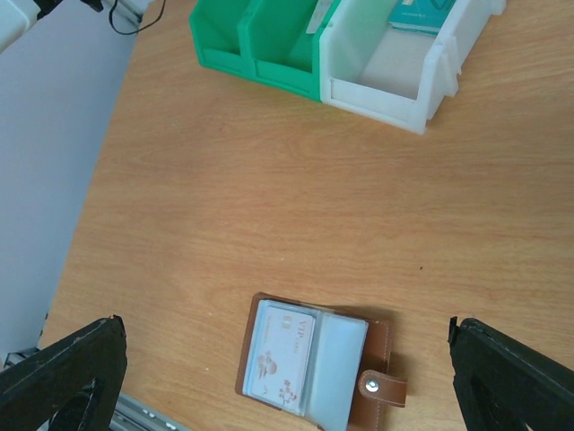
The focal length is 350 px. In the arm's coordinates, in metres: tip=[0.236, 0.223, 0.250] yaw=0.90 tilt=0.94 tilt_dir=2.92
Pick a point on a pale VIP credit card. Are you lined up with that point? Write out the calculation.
Pale VIP credit card: at (282, 355)
Going straight down, the gripper lands at: (439, 344)
Error right in the image ≈ -0.144 m
Error up in the image ≈ -0.010 m
Image right, in the arm's axes = (cos(yaw), sin(yaw)) = (cos(0.90), sin(0.90)) = (0.622, 0.783)
Image up, in the arm's axes = (-sin(yaw), cos(yaw)) = (-0.783, 0.622)
Move = error right × image right + error up × image up = -0.144 × (0.622, 0.783) + (-0.010) × (-0.783, 0.622) = (-0.082, -0.119) m
Goal = tip + move = (0.236, 0.223) + (-0.082, -0.119) = (0.154, 0.104) m
Distance to move = √((-0.082)² + (-0.119)²) = 0.145 m
Lined up (within 0.02 m)? 0.145 ≥ 0.02, so no
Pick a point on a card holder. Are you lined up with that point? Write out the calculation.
Card holder: at (347, 388)
Going straight down, the gripper lands at: (439, 344)
Error right in the image ≈ -0.068 m
Error up in the image ≈ -0.033 m
Image right, in the arm's axes = (cos(yaw), sin(yaw)) = (cos(0.90), sin(0.90)) = (0.622, 0.783)
Image up, in the arm's axes = (-sin(yaw), cos(yaw)) = (-0.783, 0.622)
Move = error right × image right + error up × image up = -0.068 × (0.622, 0.783) + (-0.033) × (-0.783, 0.622) = (-0.016, -0.074) m
Goal = tip + move = (0.236, 0.223) + (-0.016, -0.074) = (0.220, 0.149) m
Distance to move = √((-0.016)² + (-0.074)²) = 0.076 m
Lined up (within 0.02 m)? 0.076 ≥ 0.02, so no
